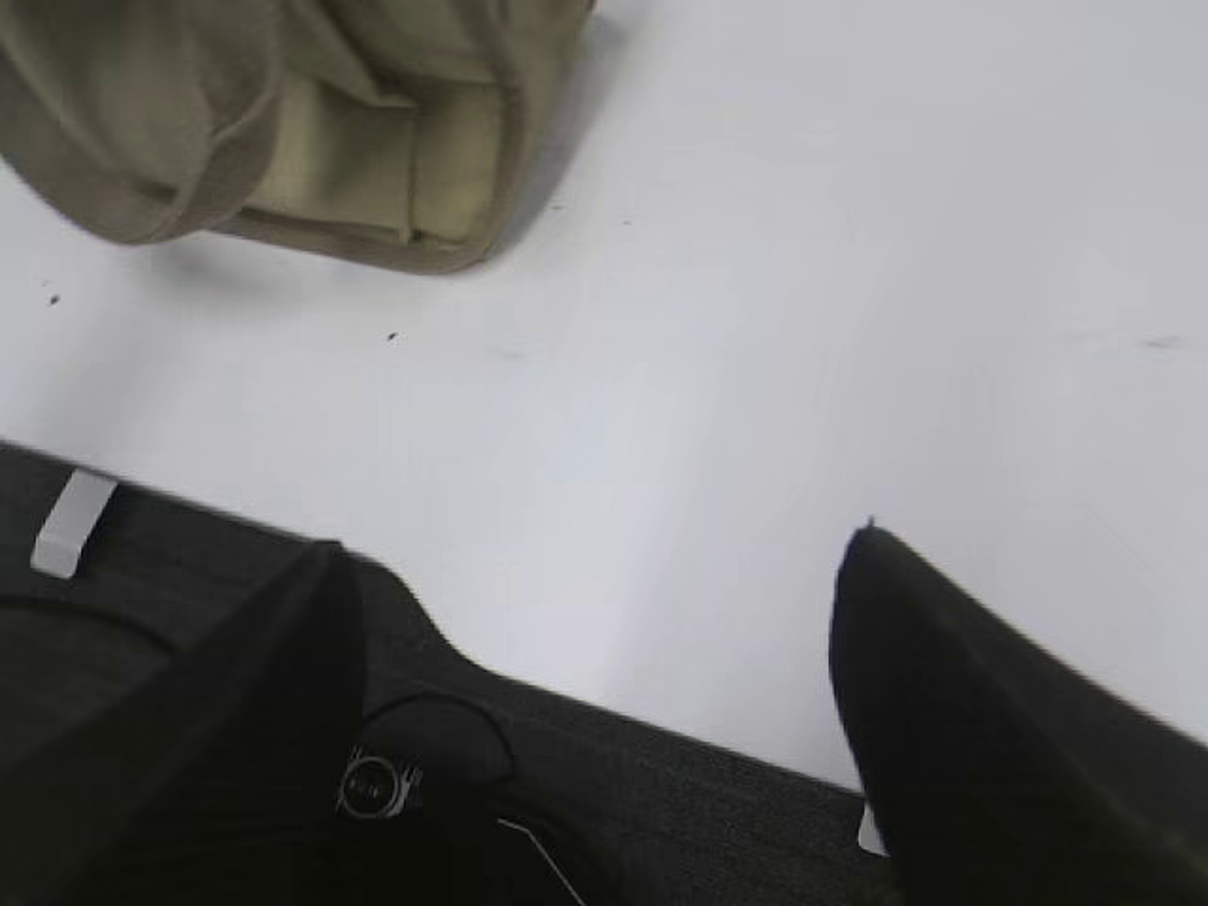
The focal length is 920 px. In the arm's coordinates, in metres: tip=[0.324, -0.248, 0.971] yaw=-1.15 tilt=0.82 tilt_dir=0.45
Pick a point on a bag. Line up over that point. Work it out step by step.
Bag: at (363, 131)
Spot straight below the gripper: (614, 784)
Offset right in the picture ~ -0.085 m
Offset up in the picture ~ 0.207 m
Picture right, in the arm's axes = (cos(yaw), sin(yaw)) = (cos(-1.15), sin(-1.15)) = (0.408, -0.913)
Picture up, in the arm's axes = (-sin(yaw), cos(yaw)) = (0.913, 0.408)
Move = offset right * picture right + offset up * picture up = -0.085 * (0.408, -0.913) + 0.207 * (0.913, 0.408) = (0.154, 0.162) m
New position = tip + move = (0.324, -0.248) + (0.154, 0.162) = (0.478, -0.086) m
Length of the move = sqrt(0.154**2 + 0.162**2) = 0.224 m
Lined up before moving (within 0.02 m)? 0.224 >= 0.02, so no
